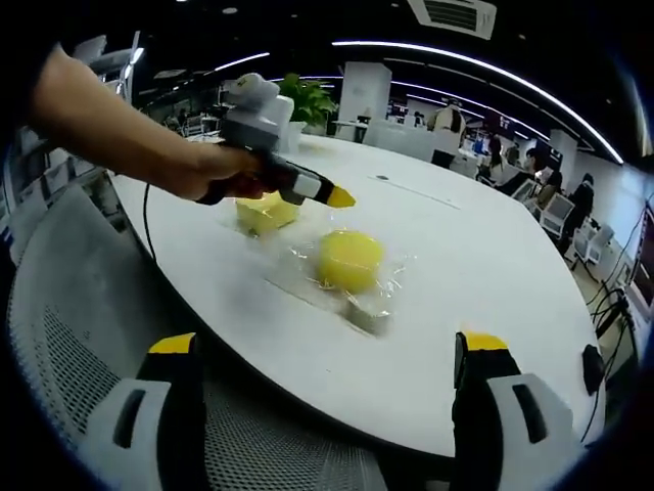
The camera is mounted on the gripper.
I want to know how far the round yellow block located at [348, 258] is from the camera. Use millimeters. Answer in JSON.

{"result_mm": 241}

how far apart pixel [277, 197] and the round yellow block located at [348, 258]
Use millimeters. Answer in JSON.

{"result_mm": 168}

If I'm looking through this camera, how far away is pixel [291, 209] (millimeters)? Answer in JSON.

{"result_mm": 345}

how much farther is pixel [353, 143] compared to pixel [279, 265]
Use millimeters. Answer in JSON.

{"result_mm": 833}

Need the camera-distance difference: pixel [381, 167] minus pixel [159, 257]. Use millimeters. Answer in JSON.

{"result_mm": 487}

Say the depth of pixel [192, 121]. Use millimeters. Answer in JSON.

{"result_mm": 4205}

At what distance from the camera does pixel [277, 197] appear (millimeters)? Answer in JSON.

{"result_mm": 336}

